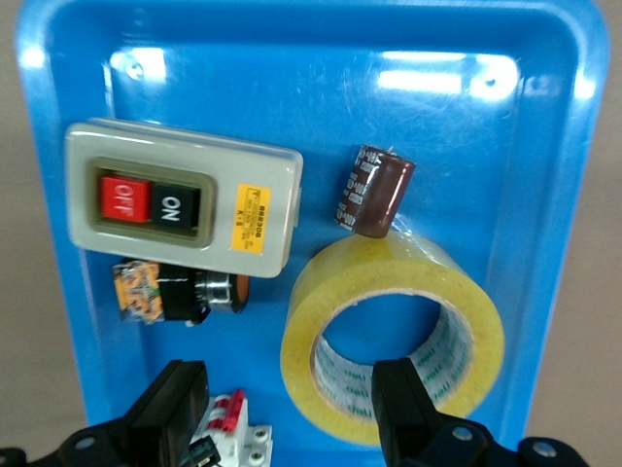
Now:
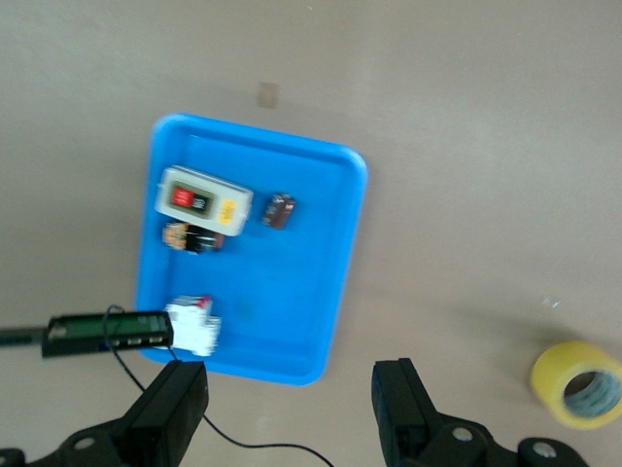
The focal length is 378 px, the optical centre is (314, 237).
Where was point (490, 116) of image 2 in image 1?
out of view
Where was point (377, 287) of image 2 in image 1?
[599, 322]
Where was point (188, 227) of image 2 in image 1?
[159, 268]
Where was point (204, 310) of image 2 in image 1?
[237, 436]
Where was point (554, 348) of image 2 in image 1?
out of view
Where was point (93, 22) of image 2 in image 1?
out of view
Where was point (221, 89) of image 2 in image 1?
out of view
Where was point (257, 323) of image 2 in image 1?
hidden
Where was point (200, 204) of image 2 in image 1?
[174, 211]
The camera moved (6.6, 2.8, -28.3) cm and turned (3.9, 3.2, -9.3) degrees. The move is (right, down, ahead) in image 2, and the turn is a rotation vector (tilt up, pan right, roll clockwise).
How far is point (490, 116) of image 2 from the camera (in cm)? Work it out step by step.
Same point in image 1: out of view, so can't triangulate
Estimated depth ≈ 46.9 cm
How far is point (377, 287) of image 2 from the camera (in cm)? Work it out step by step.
Same point in image 1: (599, 322)
Lens distortion: small
Without the rotation = (599, 322) rotated by (-3.9, -3.2, 9.3) degrees = (554, 388)
Parallax in x = 554 - 377 = 177 px
Pixels from centre = 554 - 314 = 240 px
Depth = (focal length × move right - pixels from centre × move ahead) / parallax = (378 × 6.6 - 240 × (-28.3)) / 177 = (2494.8 - (-6792)) / 177 = 9286.8 / 177 = 52.5 cm
